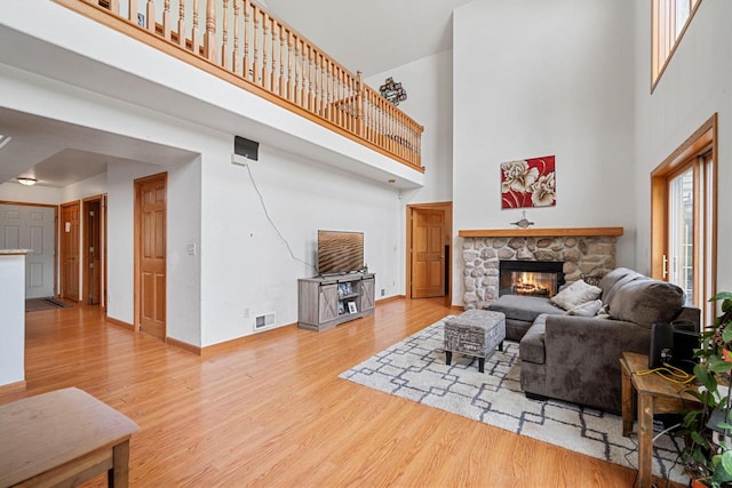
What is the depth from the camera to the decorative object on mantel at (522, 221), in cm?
511.3
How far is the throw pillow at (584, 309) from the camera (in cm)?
284.8
